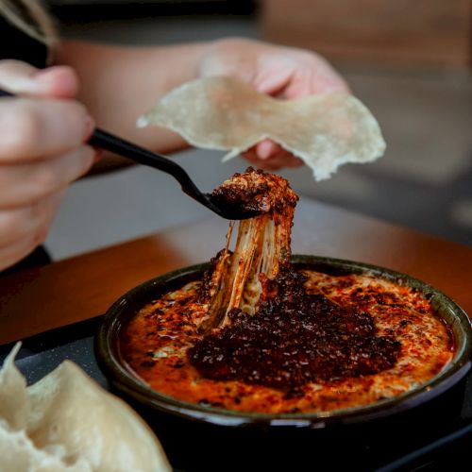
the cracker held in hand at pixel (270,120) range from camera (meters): 0.63
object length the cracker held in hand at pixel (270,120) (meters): 0.14
